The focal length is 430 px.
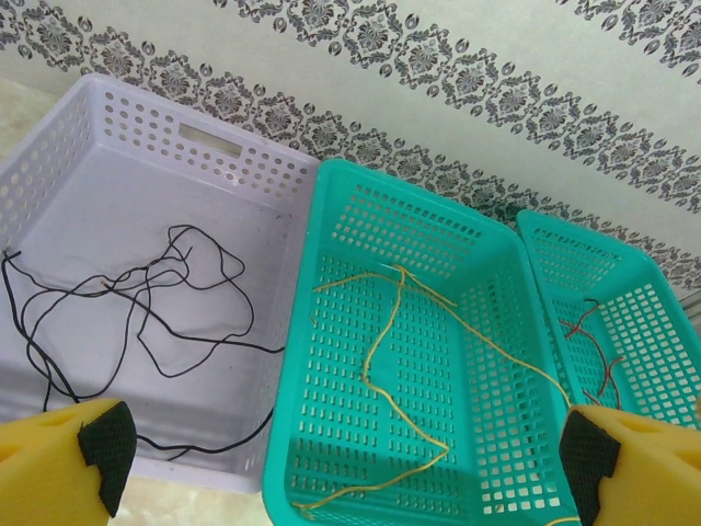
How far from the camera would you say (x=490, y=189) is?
59.5 cm

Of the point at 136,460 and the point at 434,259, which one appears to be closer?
the point at 136,460

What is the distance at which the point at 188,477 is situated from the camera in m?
0.26

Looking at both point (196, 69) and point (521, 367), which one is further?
point (196, 69)

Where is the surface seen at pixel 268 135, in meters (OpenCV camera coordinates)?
(-0.092, -0.162, 0.531)

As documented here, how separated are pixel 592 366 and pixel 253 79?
575mm

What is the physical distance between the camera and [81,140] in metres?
0.43

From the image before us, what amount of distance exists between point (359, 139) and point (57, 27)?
337mm

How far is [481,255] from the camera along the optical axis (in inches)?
20.80

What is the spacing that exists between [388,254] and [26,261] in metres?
0.37

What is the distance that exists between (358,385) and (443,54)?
35.3 centimetres

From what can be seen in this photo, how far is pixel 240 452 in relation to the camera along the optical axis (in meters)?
0.35

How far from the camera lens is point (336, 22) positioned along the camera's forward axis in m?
0.43

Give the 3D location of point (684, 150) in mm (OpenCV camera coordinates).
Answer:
(432, -147, 540)

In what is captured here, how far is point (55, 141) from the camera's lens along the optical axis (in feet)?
1.26

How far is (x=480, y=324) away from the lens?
1.648 feet

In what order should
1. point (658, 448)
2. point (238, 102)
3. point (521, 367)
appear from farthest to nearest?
point (238, 102) > point (521, 367) > point (658, 448)

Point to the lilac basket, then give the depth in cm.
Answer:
(66, 143), 40.5 cm

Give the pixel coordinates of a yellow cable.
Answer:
[366,378]
